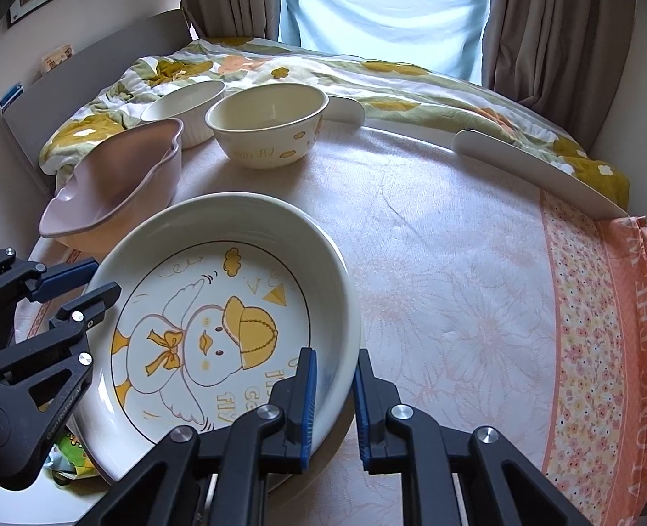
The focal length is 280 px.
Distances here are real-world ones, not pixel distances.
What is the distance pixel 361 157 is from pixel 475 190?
11.9cm

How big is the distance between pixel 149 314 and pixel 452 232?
0.228m

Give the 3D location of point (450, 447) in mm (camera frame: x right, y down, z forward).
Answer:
(35, 50, 60)

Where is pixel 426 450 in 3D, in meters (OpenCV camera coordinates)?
(0.026, 0.046, 0.056)

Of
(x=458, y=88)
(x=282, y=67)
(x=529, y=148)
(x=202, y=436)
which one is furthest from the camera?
(x=282, y=67)

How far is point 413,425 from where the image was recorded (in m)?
0.066

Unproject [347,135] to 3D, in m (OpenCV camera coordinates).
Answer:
(0.025, -0.140, 0.287)

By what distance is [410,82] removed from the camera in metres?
0.799

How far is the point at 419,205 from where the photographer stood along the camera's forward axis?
0.229 meters

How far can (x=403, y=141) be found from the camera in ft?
0.917

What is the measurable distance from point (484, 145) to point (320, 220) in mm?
206

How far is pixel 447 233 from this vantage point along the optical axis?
0.213m

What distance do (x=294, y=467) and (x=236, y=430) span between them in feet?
0.061

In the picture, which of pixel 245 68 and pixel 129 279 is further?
pixel 245 68

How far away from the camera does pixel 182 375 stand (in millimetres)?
128

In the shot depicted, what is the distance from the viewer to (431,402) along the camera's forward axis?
0.142 m

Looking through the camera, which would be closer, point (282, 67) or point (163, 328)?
point (163, 328)

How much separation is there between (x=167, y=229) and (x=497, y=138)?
71.7 centimetres

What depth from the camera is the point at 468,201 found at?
0.235 m

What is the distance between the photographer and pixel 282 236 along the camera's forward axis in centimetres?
16.1

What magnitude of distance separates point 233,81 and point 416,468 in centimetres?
112.4

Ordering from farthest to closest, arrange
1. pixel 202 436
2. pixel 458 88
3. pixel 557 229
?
pixel 458 88 > pixel 557 229 > pixel 202 436

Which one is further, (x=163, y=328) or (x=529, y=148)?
(x=529, y=148)
